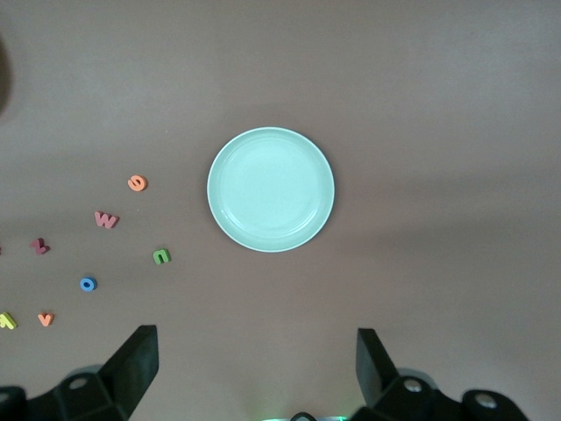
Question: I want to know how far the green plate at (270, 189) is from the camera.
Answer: From the lens, the green plate at (270, 189) is about 54.7 centimeters away.

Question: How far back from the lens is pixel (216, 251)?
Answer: The depth of pixel (216, 251) is 58.4 centimeters.

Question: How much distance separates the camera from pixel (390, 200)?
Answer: Pixel (390, 200) lies at roughly 55.3 centimeters from the camera.

